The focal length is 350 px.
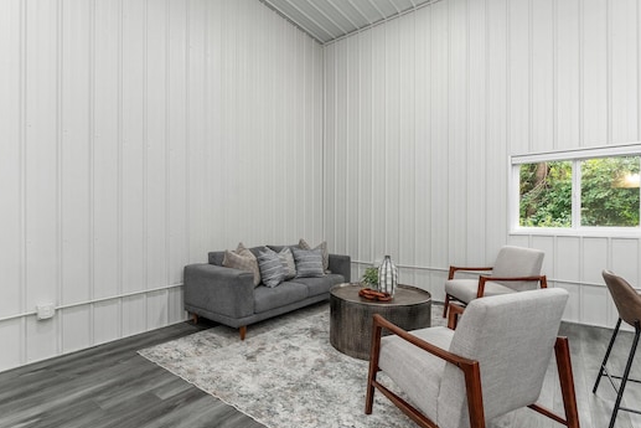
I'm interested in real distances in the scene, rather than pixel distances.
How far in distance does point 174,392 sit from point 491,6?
17.4 feet

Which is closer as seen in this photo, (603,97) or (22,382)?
(22,382)

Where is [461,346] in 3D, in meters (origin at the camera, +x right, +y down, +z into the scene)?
(0.59, 0.56, 1.45)

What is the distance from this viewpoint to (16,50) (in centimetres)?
267

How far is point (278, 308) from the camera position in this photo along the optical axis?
11.8 feet

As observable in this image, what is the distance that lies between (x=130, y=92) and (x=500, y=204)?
14.0 ft

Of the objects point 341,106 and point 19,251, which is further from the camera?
point 341,106

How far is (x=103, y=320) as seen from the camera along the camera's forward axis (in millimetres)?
3189

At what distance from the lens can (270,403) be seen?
85.9 inches

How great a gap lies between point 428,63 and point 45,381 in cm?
531

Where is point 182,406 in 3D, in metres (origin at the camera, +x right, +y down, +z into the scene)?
(-0.86, 1.21, 2.16)

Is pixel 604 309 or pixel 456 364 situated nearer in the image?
pixel 456 364

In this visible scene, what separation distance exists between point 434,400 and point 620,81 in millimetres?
3933

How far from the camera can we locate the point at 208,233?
4.09m

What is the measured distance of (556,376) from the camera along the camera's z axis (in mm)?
2640

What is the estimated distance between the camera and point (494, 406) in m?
1.52

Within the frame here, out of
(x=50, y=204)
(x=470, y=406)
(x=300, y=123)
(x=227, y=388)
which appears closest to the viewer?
(x=470, y=406)

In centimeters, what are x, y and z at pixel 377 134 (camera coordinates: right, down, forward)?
(87, -121, 527)

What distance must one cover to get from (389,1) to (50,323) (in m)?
5.41

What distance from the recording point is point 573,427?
1.60m

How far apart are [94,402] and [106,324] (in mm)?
1157

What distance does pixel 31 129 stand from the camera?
275cm

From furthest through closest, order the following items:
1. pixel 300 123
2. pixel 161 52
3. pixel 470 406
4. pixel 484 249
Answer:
pixel 300 123
pixel 484 249
pixel 161 52
pixel 470 406
